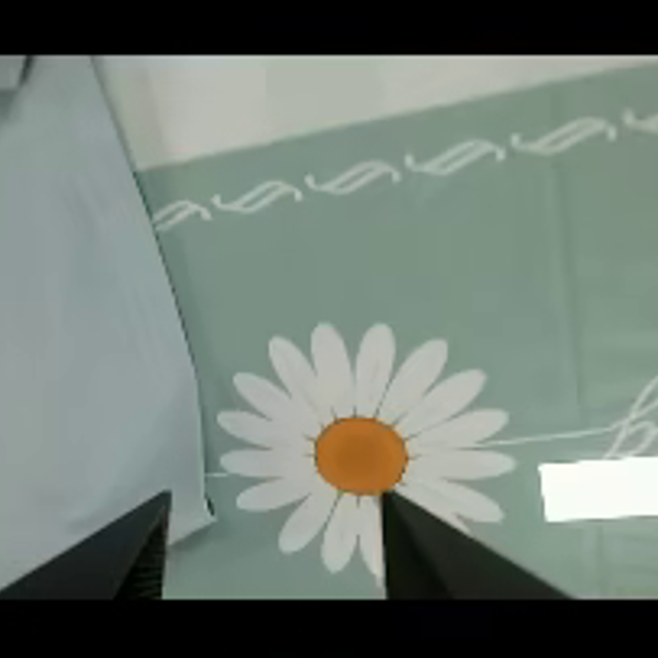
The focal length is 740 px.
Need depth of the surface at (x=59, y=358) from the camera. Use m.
0.303
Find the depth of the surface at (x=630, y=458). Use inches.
11.6
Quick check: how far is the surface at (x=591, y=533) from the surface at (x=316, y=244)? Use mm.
162
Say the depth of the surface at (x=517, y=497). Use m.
0.304
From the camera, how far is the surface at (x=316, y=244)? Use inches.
10.9
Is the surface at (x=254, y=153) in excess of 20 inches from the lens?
No.
